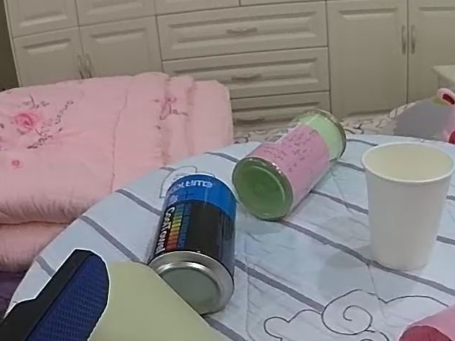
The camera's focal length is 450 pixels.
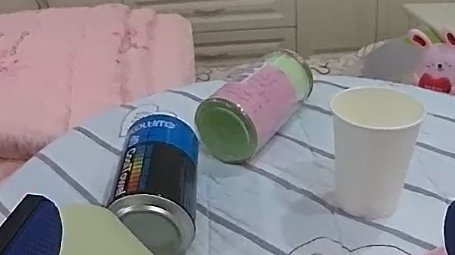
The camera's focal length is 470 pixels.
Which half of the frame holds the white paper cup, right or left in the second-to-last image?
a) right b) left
a

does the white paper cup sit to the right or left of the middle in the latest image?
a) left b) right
b

